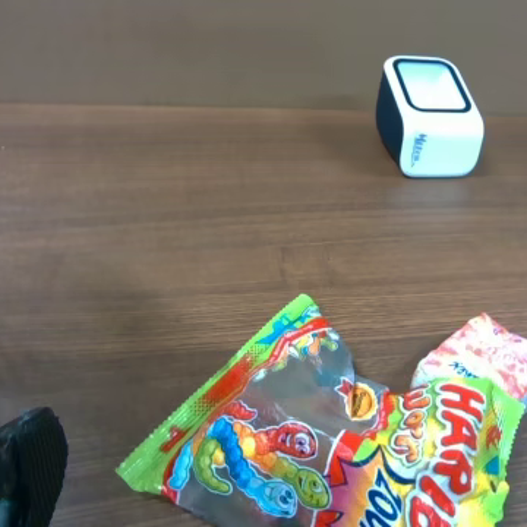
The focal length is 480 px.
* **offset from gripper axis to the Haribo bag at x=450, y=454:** Right: 2 in; down: 4 in
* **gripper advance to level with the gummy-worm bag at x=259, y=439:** 3 in
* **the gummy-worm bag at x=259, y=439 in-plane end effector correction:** Left: 1 in; down: 3 in
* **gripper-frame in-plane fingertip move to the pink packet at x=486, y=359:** Right: 4 in; down: 4 in
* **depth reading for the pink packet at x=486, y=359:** 11 in
